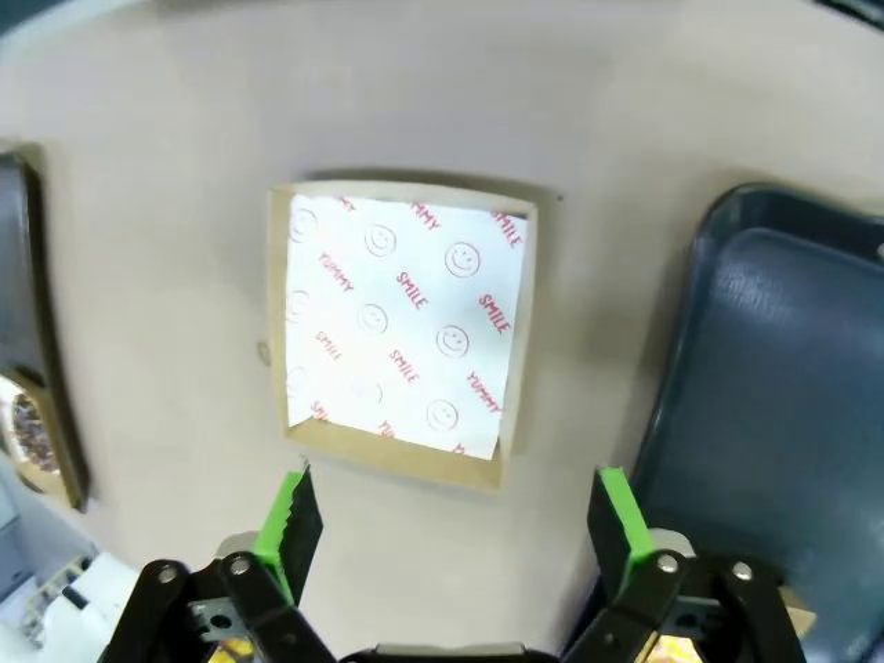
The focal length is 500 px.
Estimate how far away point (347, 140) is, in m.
0.241
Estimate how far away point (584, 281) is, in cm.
23.1
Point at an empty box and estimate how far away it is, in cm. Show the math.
Pixel: (398, 325)
Endpoints: (269, 320), (526, 343)
Apparent span = sqrt((526 - 269)^2 + (343 - 320)^2) = 258 px
Physical span ≈ 13.5 cm
Distance from the camera = focal length * physical span / apparent span = 500 * 13.5 / 258 = 26.2 cm
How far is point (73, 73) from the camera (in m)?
0.280
